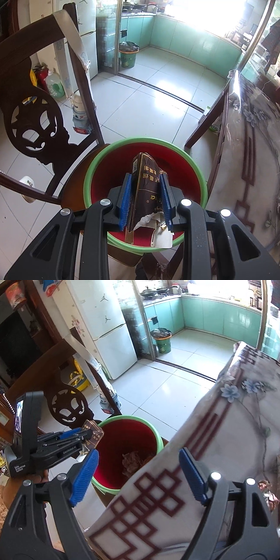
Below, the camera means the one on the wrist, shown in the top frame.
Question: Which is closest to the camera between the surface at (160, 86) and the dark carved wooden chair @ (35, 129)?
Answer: dark carved wooden chair @ (35, 129)

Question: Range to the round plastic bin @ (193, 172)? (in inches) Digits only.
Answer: 10.4

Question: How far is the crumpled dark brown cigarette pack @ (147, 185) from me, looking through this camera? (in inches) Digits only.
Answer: 4.3

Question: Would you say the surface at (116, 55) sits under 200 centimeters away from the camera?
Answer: yep

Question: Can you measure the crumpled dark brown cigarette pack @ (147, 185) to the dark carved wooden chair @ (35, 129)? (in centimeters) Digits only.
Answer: 32.2

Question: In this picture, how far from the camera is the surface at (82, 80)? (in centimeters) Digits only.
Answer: 31.8

